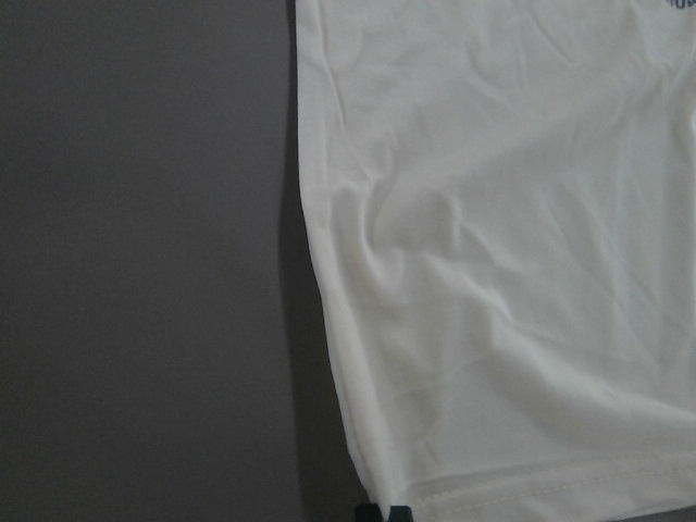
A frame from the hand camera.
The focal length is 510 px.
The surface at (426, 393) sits 18.7 cm from the camera.
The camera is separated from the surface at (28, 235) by 17.0 cm.
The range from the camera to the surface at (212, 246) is 18.2 cm.
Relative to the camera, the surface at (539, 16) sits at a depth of 22.4 cm.
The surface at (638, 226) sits 22.2 cm from the camera.
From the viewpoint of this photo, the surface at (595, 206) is 21.9 cm away.
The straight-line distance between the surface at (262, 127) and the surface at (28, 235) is 8.9 cm.
